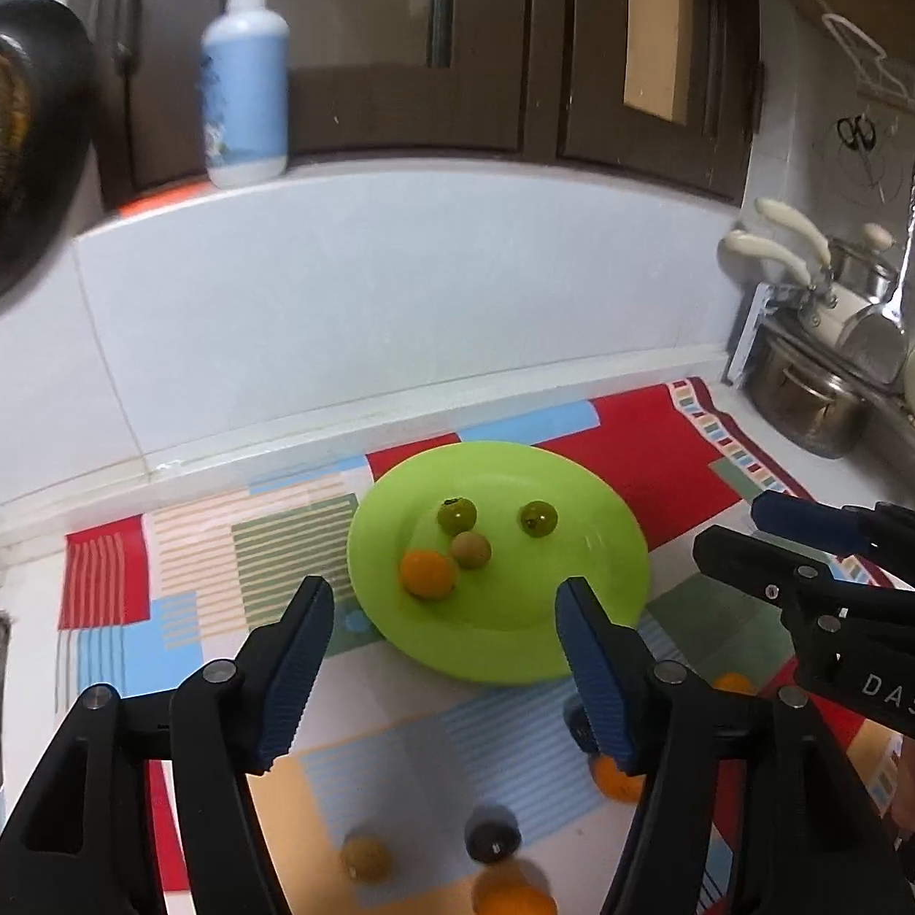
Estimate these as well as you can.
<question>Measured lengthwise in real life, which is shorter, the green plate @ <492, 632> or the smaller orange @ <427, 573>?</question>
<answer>the smaller orange</answer>
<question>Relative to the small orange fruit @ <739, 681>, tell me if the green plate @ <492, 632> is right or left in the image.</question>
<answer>left</answer>
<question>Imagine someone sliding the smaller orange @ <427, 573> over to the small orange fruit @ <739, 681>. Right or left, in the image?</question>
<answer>right</answer>
